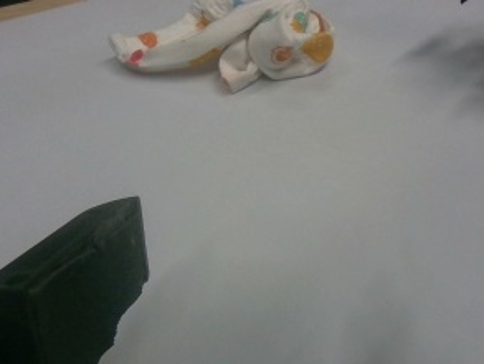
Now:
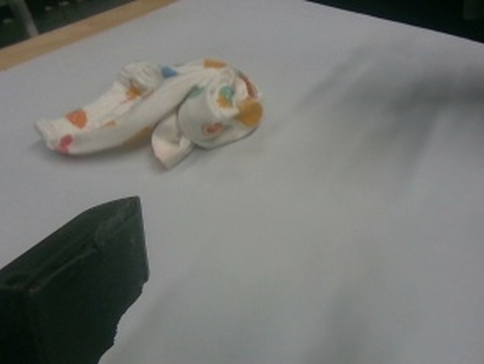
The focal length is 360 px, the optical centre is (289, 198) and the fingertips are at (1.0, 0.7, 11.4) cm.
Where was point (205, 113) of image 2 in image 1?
[277, 35]
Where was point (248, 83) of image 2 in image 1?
[320, 19]
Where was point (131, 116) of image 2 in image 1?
[200, 35]
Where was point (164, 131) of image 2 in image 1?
[232, 55]
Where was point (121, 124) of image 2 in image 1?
[190, 42]
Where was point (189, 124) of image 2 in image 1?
[259, 48]
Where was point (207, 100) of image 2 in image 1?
[281, 22]
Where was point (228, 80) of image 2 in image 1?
[303, 8]
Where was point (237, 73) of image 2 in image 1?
[310, 10]
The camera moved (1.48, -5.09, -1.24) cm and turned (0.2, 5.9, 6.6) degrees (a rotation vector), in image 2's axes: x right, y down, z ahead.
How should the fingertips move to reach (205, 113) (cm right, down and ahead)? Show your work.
Match in image 1: (277, 35)
Lens distortion: small
With the camera's turn undone = (277, 35) rotated by (-0.2, -5.9, -6.6) degrees = (221, 39)
Disparity in y = 39 - 113 = -74 px
Pixels from centre = 39 - 198 = -159 px
Depth = (focal length * move down - pixels from centre * move ahead) / disparity = (360 * (-5.09) - (-159) * (-1.24)) / (-74) = (-1832.4 - 197.16) / (-74) = -2029.56 / (-74) = 27.4 cm
Right of the camera = (x - centre x) * depth / focal length = (205 - 289) * 27.4 / 360 = -6.4 cm
Down from the camera = (y - centre y) * depth / focal length = (113 - 198) * 27.4 / 360 = -6.5 cm
Offset = (right, down, depth) - fingertips = (-6.4, -6.5, 27.4) - (1.0, 0.7, 11.4) = (-7.4, -7.2, 16.0) cm
Would the fingertips close on that exact spot? no
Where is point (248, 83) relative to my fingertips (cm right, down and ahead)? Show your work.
Match in image 1: (320, 19)
Lens distortion: small
With the camera's turn undone = (320, 19) rotated by (-0.2, -5.9, -6.6) degrees = (262, 20)
Disparity in y = 20 - 83 = -63 px
Pixels from centre = 20 - 198 = -178 px
Depth = (focal length * move down - pixels from centre * move ahead) / disparity = (360 * (-5.09) - (-178) * (-1.24)) / (-63) = (-1832.4 - 220.72) / (-63) = -2053.12 / (-63) = 32.6 cm
Right of the camera = (x - centre x) * depth / focal length = (248 - 289) * 32.6 / 360 = -3.7 cm
Down from the camera = (y - centre y) * depth / focal length = (83 - 198) * 32.6 / 360 = -10.4 cm
Offset = (right, down, depth) - fingertips = (-3.7, -10.4, 32.6) - (1.0, 0.7, 11.4) = (-4.7, -11.1, 21.2) cm
Would the fingertips close on that exact spot? no
